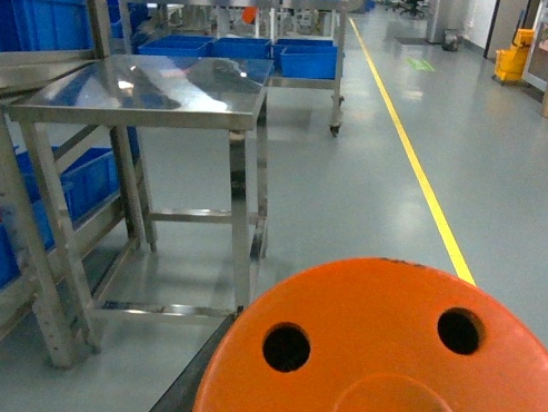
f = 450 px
In camera coordinates, the orange cap at (395, 376) has a depth of 7.2 cm.
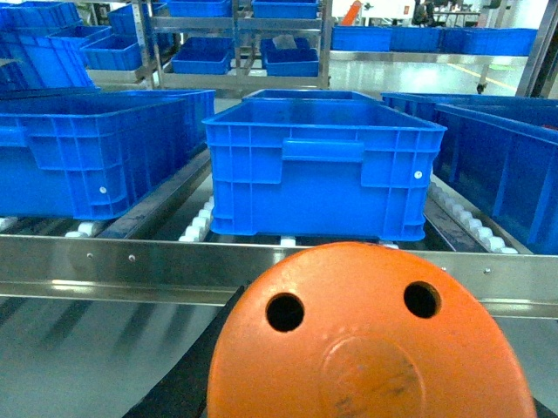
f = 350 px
In camera coordinates, the orange cap at (371, 339) has a depth of 7.0 cm.
